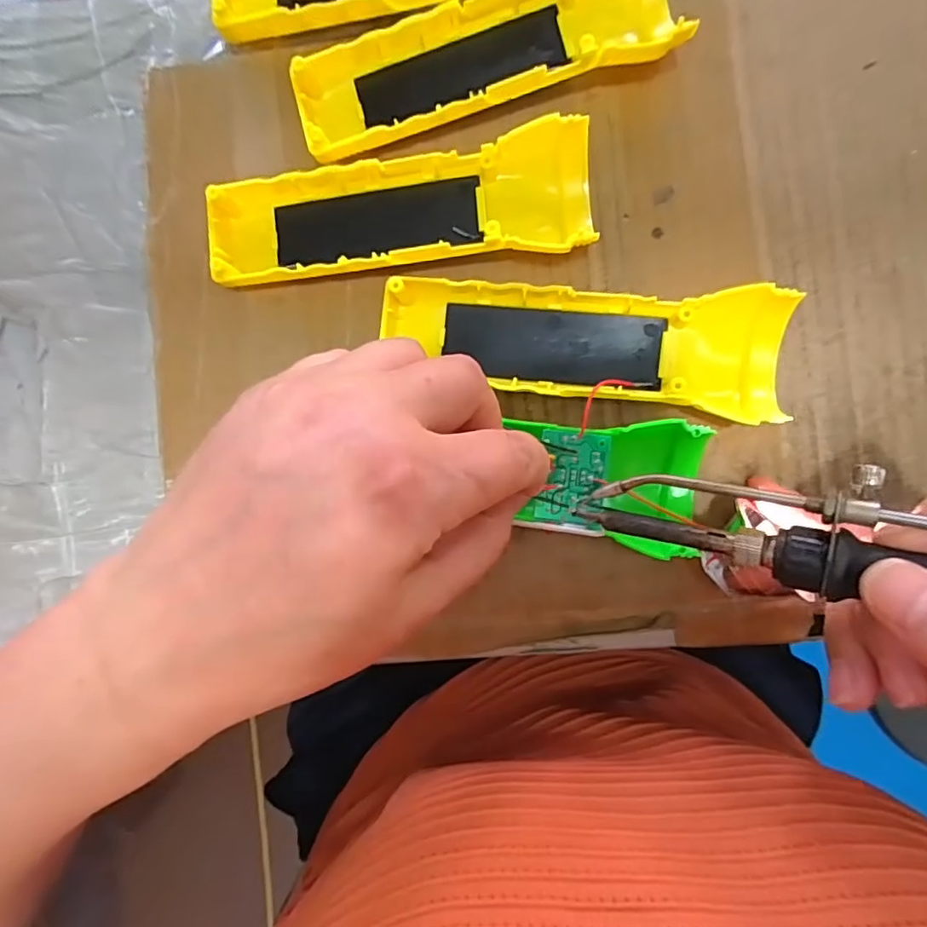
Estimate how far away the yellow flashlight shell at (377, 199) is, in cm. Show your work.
Endpoints: (206, 221), (588, 179)
Actual size ≈ 16.4 cm
Size in pixels = √((588 − 206)² + (221 − 179)²) = 384 px
Focal length ≈ 560 px
Depth = focal length × actual size ÷ size in pixels = 560 × 16.4 ÷ 384 = 23.9 cm
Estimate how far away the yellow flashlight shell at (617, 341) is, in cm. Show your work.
Endpoints: (379, 336), (781, 344)
Actual size ≈ 16.6 cm
Size in pixels = √((781 − 379)² + (344 − 336)²) = 402 px
Depth = focal length × actual size ÷ size in pixels = 560 × 16.6 ÷ 402 = 23.1 cm
